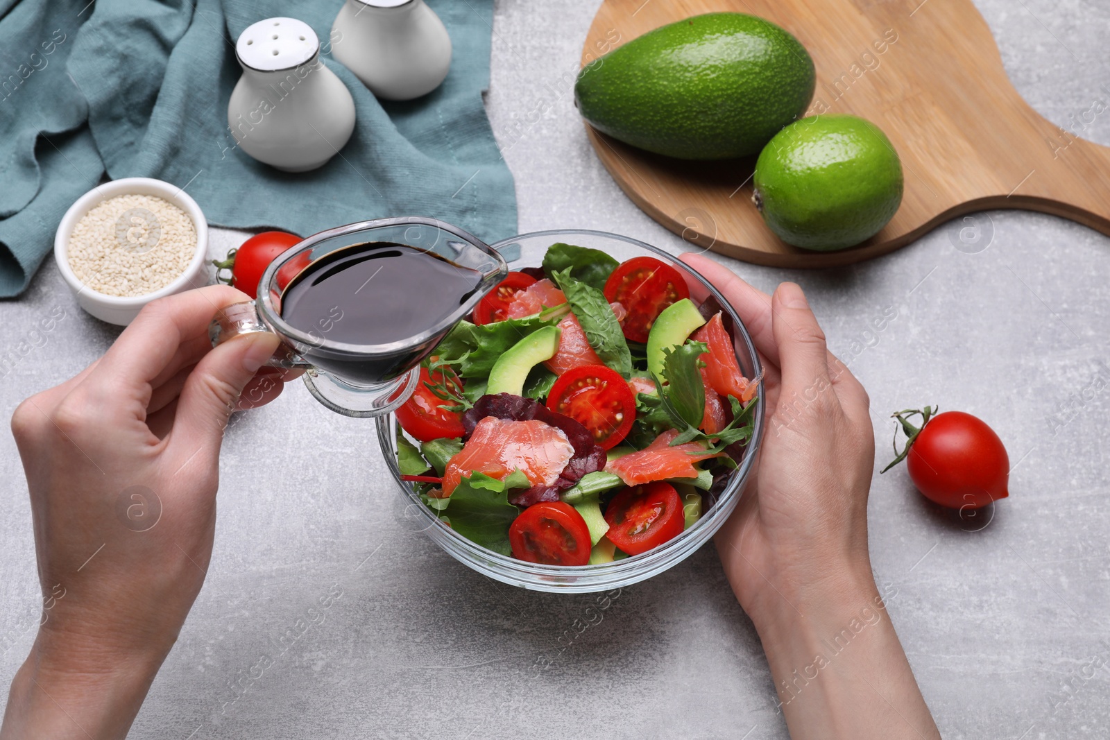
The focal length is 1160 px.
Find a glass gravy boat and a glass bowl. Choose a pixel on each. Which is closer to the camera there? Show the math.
Glass gravy boat: at (369, 362), depth ≈ 40.2 cm
Glass bowl: at (627, 566), depth ≈ 45.3 cm
Depths: 40.2 < 45.3
Answer: glass gravy boat
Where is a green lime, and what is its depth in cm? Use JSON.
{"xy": [828, 182], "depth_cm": 52.1}
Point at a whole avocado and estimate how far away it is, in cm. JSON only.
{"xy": [701, 87], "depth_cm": 53.8}
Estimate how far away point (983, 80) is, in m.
0.592
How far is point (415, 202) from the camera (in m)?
0.578
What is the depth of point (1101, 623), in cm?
52.8
